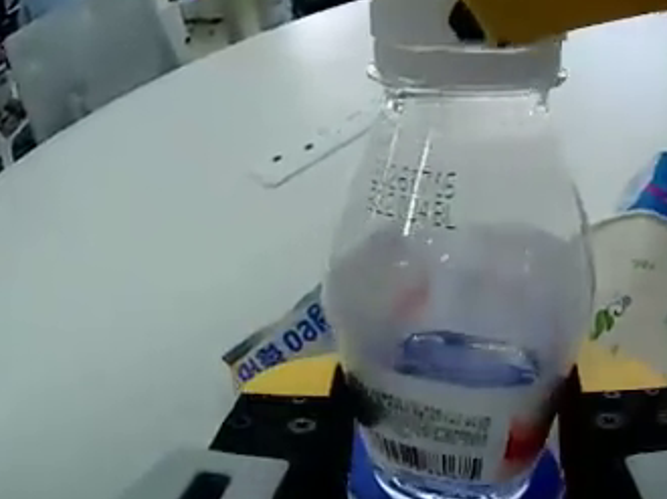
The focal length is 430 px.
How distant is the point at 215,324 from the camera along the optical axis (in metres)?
0.27

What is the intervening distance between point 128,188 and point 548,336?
0.47 m

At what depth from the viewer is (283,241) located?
316mm

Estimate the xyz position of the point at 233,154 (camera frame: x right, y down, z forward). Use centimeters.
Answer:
(-10.9, -9.6, 44.1)

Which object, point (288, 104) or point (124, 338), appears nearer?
point (124, 338)

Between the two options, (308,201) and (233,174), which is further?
(233,174)

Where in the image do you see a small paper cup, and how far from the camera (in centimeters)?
(643,285), 13.4 centimeters

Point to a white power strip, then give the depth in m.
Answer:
(326,142), 0.415 m

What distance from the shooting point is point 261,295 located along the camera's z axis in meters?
0.28

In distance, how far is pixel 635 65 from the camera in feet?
1.36

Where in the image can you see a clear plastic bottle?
[455,285]

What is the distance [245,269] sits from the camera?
30.2 cm

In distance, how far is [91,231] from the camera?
394mm

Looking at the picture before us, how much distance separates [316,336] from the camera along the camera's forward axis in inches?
8.93

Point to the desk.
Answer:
[118, 265]

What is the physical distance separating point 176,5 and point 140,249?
119.00 inches

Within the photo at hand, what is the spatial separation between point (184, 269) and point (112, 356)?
90 millimetres

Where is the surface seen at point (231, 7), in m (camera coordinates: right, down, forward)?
(-1.111, -2.234, 3.584)

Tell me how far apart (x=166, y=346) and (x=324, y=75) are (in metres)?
0.44

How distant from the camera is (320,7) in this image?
2.27m

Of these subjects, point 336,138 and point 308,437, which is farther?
point 336,138
